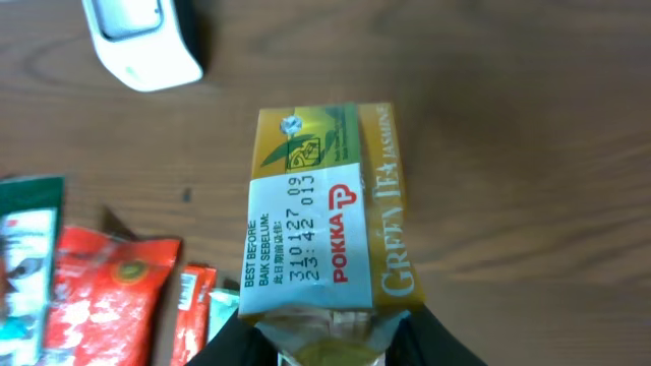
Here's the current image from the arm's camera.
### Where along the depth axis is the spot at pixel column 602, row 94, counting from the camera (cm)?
30 cm

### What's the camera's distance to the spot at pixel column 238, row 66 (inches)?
14 in

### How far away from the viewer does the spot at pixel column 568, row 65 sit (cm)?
31 cm

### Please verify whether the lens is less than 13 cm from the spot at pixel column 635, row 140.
no

